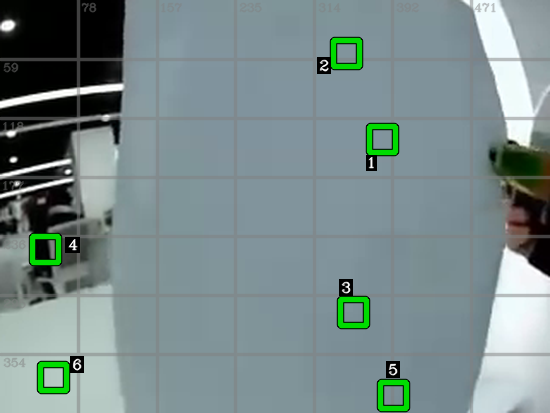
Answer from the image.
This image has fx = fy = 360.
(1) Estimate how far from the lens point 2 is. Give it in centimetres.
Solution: Approximately 17.8 centimetres
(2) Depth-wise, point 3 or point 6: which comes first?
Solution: Point 3
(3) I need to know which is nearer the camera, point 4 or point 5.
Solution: Point 5
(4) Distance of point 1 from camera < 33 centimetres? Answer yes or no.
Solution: Yes
